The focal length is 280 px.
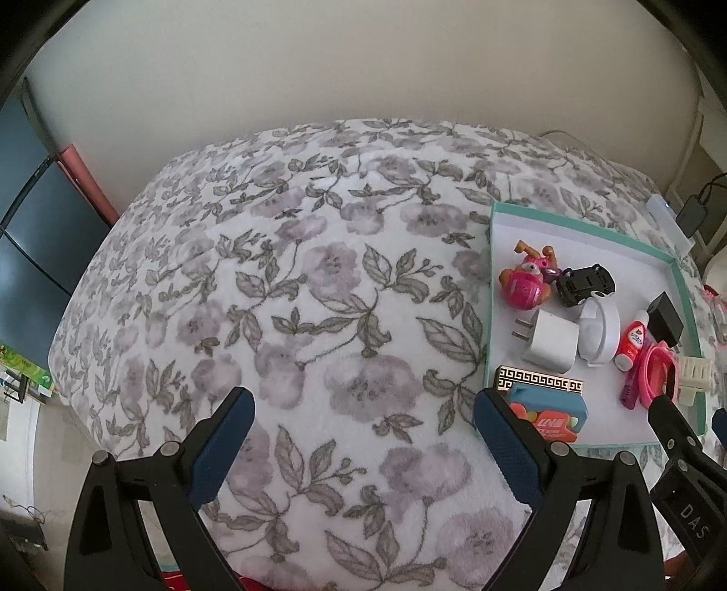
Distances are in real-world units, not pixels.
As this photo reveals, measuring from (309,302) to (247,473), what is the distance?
0.563 ft

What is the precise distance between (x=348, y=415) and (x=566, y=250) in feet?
0.936

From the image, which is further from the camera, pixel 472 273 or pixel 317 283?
pixel 317 283

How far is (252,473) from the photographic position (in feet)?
0.644

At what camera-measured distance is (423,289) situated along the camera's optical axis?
0.838 ft

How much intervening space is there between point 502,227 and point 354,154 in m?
0.261

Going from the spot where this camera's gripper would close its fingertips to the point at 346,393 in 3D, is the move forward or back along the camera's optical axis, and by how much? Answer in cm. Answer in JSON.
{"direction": "forward", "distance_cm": 9.0}

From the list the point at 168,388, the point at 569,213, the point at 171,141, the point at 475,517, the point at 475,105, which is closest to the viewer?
the point at 475,517

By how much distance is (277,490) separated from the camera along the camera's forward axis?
0.613ft

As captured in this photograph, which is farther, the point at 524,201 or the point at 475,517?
the point at 524,201

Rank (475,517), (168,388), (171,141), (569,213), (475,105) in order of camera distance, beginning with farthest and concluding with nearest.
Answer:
(171,141), (475,105), (569,213), (168,388), (475,517)

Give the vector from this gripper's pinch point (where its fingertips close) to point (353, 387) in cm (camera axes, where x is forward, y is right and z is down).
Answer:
(9.2, -0.7, 2.6)

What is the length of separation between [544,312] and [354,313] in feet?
0.548

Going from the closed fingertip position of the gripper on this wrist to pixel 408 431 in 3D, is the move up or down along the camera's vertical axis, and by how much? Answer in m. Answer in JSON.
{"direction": "down", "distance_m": 0.056}

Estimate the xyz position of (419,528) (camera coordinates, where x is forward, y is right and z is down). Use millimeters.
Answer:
(159, 42, 159)

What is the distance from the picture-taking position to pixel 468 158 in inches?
13.60

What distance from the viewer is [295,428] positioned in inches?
8.33

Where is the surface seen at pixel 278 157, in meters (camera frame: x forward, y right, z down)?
(0.437, -0.153, -0.284)

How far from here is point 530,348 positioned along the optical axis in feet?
0.610

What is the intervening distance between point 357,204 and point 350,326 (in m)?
0.165

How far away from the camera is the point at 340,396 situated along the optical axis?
220 mm

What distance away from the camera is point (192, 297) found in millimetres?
303

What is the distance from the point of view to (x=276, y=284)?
0.941 feet

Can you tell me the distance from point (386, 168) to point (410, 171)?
0.034 meters

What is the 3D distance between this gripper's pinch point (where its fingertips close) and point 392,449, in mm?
96

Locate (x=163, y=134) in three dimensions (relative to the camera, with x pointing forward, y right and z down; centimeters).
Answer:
(56.6, -61.8, -55.4)

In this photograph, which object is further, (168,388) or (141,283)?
(141,283)
